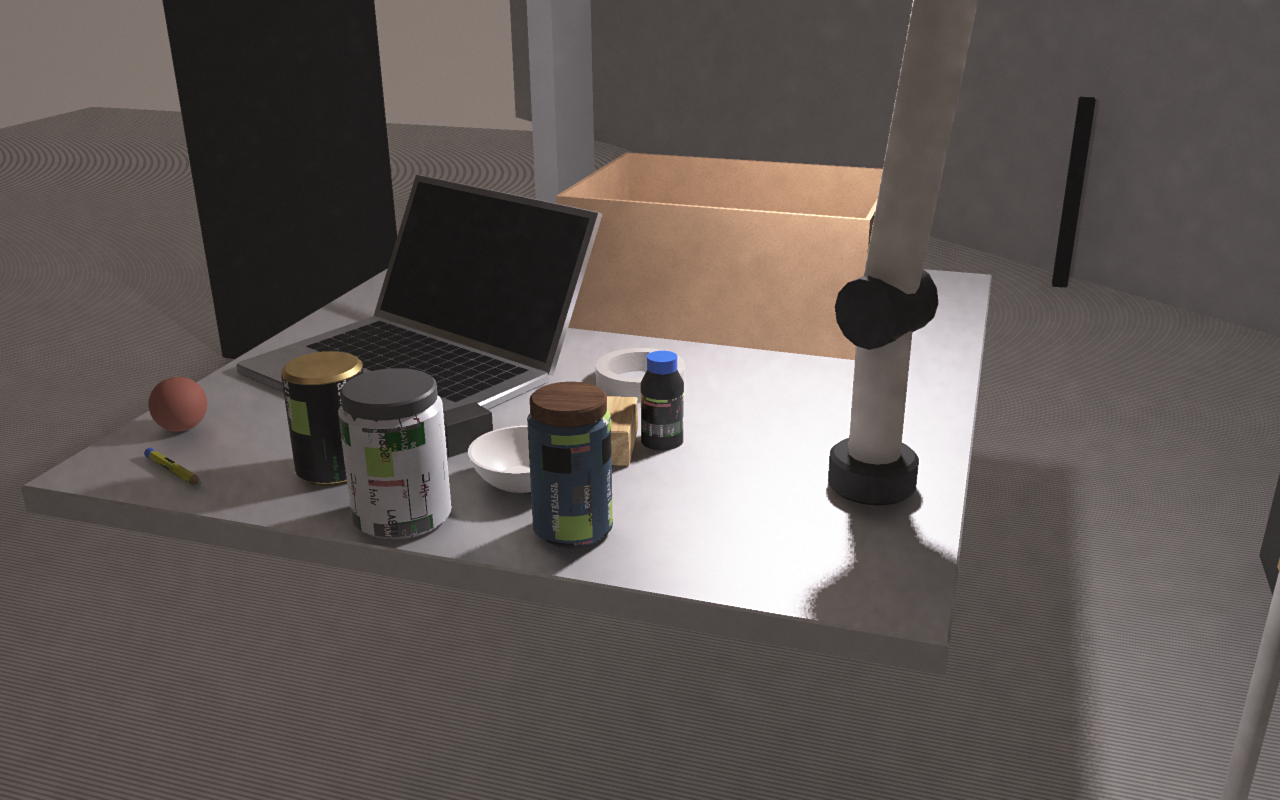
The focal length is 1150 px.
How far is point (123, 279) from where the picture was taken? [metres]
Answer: Roughly 3.66 meters from the viewpoint.
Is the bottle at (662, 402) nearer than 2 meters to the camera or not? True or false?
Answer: True.
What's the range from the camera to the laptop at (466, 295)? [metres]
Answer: Somewhere near 1.39 meters.
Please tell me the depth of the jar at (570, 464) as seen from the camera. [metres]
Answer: Roughly 0.94 meters from the viewpoint.
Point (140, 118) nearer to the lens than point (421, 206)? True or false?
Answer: False.
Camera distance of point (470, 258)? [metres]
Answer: Around 1.39 meters.
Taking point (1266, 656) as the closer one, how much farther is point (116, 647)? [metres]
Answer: My estimate is 0.57 meters.
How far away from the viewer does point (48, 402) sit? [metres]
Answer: I'd estimate 2.79 meters.
